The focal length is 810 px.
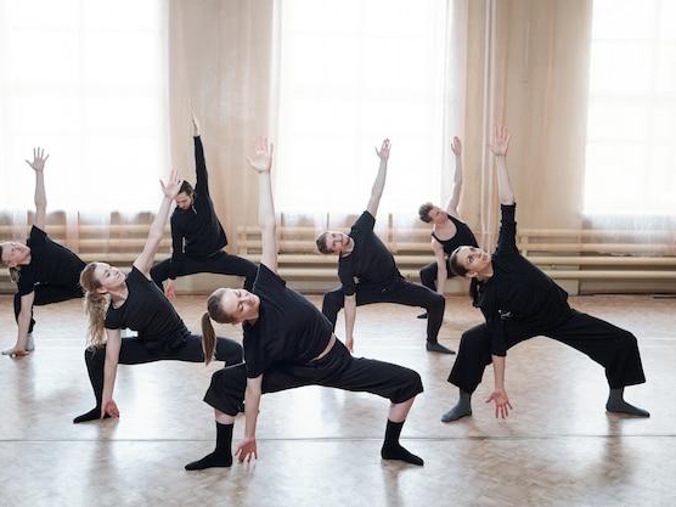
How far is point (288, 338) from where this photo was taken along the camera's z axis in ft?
10.5

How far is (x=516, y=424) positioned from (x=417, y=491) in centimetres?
98

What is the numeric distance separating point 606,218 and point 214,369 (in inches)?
168

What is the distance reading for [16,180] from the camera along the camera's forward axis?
7.08 m

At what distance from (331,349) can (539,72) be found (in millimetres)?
4879

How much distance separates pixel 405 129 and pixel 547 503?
478 cm

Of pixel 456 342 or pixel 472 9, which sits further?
pixel 472 9

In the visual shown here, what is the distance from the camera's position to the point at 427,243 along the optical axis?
24.4 ft

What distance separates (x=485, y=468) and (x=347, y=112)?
4.51 meters

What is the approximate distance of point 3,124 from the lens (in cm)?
706

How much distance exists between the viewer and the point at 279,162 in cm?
725

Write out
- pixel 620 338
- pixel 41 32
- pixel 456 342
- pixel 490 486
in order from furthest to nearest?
pixel 41 32 > pixel 456 342 > pixel 620 338 > pixel 490 486

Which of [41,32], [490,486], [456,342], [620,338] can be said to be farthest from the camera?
[41,32]

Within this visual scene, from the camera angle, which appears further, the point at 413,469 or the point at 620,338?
the point at 620,338

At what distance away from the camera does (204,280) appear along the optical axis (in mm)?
7539

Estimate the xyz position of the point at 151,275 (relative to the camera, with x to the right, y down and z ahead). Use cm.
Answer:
(-132, 15, 567)

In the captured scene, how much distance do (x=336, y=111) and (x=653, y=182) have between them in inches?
117

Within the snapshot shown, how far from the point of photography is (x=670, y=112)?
24.3ft

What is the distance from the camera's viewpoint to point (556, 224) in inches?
296

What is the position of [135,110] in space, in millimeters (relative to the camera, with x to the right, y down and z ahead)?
(-1816, -1287, 7205)

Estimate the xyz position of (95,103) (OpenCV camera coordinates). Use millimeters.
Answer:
(-2160, -1332, 7149)

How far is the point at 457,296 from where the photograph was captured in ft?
24.8

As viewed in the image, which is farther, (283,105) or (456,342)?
(283,105)
